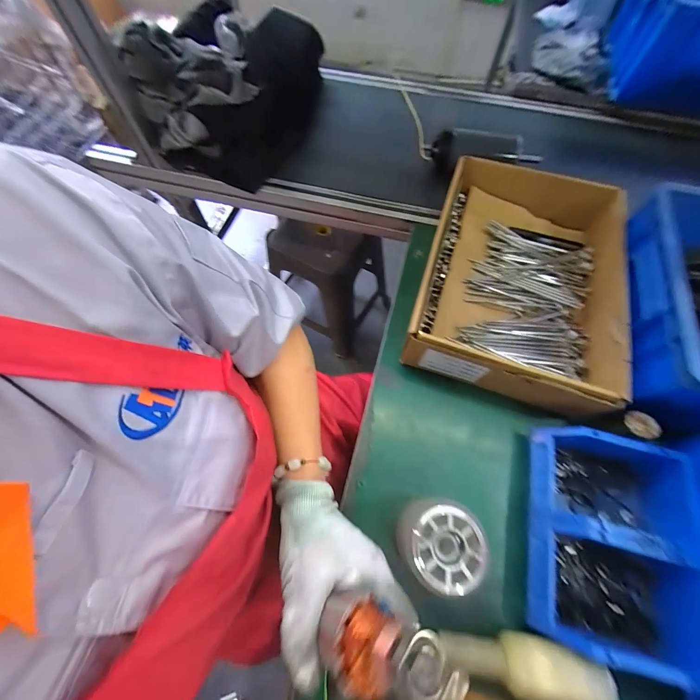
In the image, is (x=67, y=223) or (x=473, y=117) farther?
(x=473, y=117)

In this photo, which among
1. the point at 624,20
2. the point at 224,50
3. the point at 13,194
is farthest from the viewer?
the point at 624,20

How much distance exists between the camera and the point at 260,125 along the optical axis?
0.617 meters

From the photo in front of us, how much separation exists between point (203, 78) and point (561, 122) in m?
0.925

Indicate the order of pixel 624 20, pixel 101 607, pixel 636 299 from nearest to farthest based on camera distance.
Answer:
pixel 101 607 → pixel 636 299 → pixel 624 20

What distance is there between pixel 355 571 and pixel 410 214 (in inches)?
23.44

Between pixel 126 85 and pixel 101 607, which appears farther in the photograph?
pixel 126 85

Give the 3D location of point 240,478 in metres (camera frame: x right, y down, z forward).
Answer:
(-0.078, 0.092, 0.222)

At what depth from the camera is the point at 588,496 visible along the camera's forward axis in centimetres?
40.3

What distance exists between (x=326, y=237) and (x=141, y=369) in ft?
2.752

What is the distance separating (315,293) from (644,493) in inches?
34.85

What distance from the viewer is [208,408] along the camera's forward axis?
8.14 inches

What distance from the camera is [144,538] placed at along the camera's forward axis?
0.178 metres

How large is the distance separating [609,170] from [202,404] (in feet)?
4.201

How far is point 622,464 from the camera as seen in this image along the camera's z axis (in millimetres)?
399

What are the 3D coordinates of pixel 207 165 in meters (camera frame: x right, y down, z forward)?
(-0.296, -0.383, 0.643)

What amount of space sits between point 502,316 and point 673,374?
0.194 meters

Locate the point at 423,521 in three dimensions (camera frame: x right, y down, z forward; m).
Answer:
(0.078, 0.181, 0.326)

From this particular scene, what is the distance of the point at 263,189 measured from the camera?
0.642 meters

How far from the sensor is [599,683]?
0.963ft

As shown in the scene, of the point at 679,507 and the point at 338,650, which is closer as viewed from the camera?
the point at 338,650

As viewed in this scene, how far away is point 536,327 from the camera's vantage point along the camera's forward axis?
0.459 meters

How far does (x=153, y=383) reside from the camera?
17.9 cm
